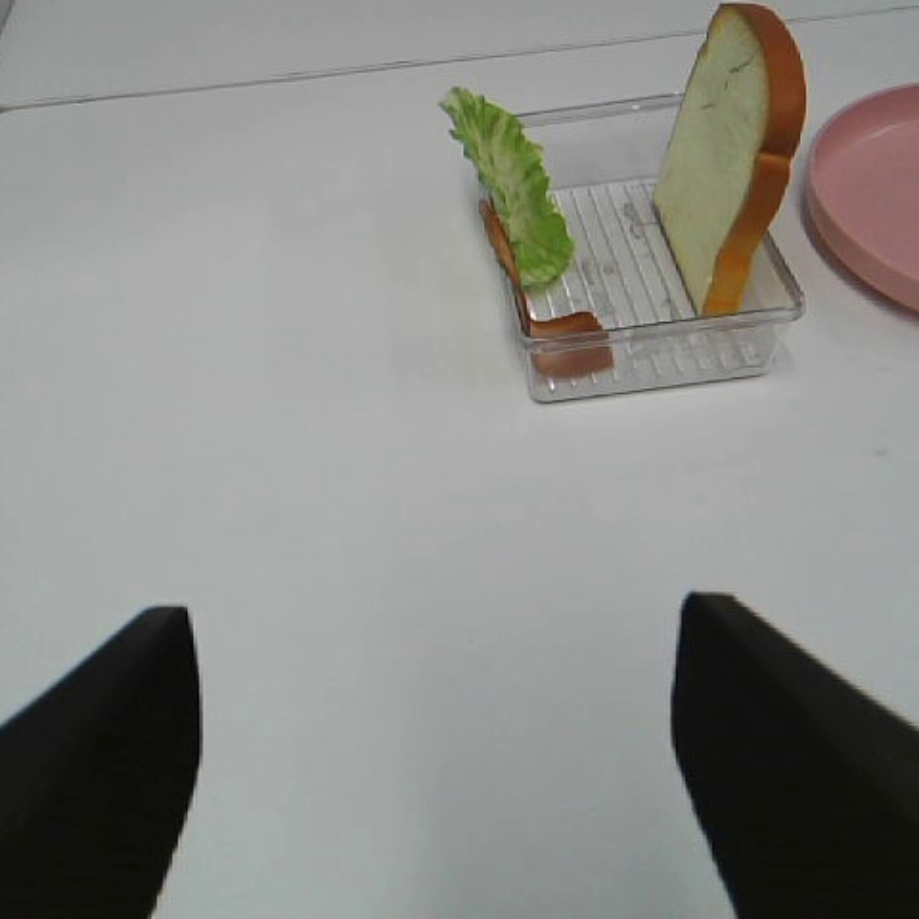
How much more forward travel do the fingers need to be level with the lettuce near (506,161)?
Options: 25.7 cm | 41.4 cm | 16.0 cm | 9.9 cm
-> 41.4 cm
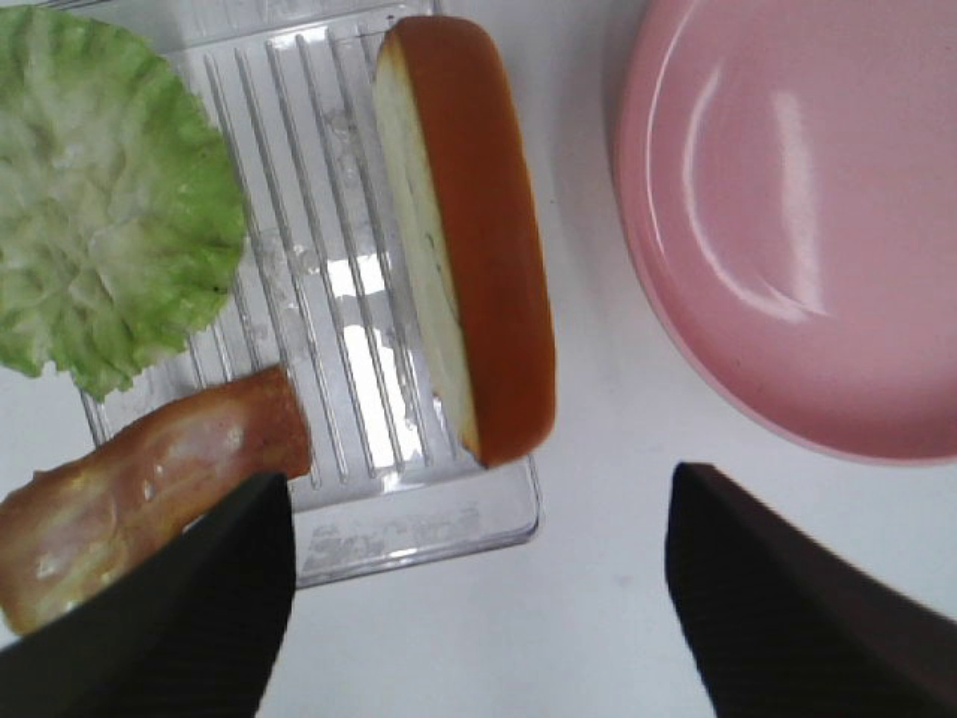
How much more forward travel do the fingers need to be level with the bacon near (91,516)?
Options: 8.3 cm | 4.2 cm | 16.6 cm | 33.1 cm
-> 8.3 cm
